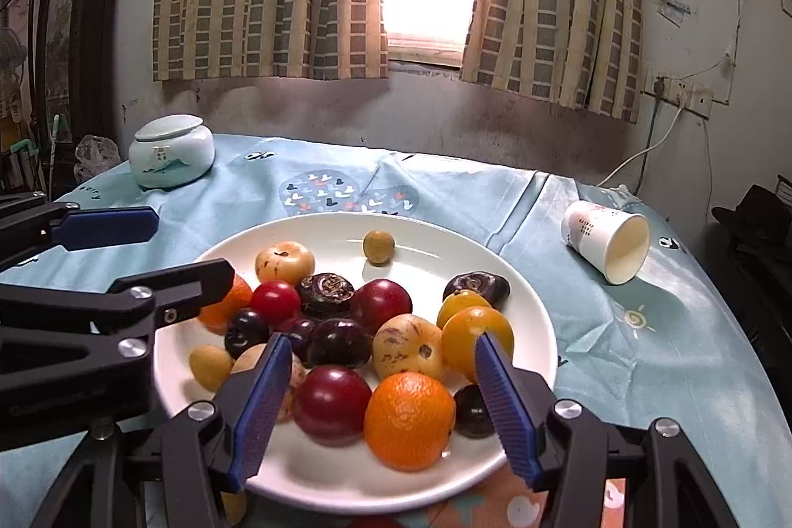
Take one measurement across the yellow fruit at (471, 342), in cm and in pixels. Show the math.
True span ≈ 3.8 cm
Opposite edges: (445, 361), (506, 319)
Span in the image = √((506 - 445)² + (361 - 319)²) = 74 px
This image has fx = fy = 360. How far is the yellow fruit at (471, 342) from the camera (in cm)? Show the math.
Depth = focal length × true span / span in the image = 360 × 3.8 / 74 = 18.5 cm
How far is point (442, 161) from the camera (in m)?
0.521
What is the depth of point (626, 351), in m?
0.221
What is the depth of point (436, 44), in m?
0.879
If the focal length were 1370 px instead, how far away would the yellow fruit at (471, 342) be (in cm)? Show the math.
Depth = focal length × true span / span in the image = 1370 × 3.8 / 74 = 70.4 cm
